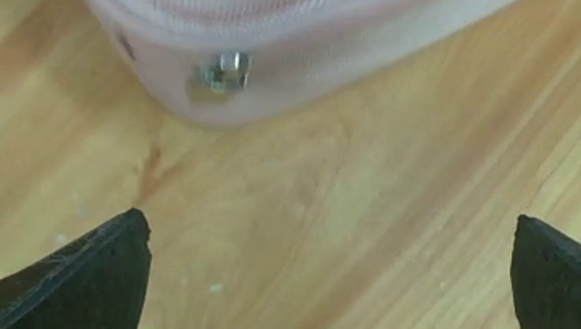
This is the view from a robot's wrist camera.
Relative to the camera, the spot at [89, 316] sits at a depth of 12 cm.
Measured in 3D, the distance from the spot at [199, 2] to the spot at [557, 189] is 16 cm.
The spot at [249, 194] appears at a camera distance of 25 cm.
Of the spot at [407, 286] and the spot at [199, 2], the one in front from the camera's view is the spot at [199, 2].
